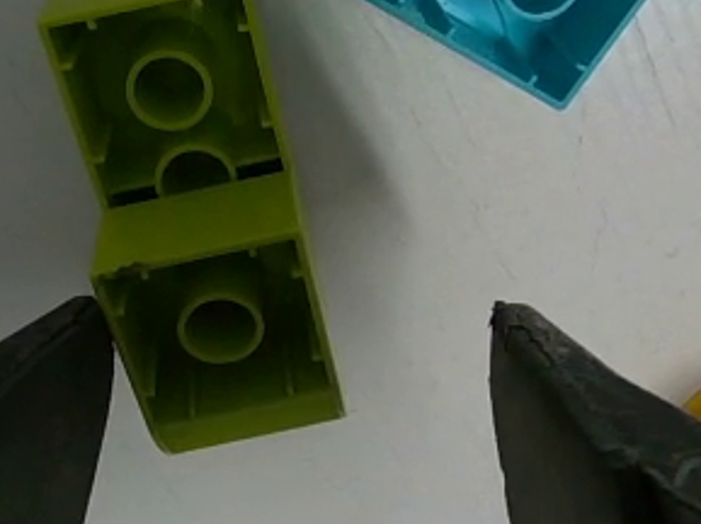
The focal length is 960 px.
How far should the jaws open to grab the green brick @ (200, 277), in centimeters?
3.3 centimeters
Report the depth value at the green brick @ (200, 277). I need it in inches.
5.9 inches
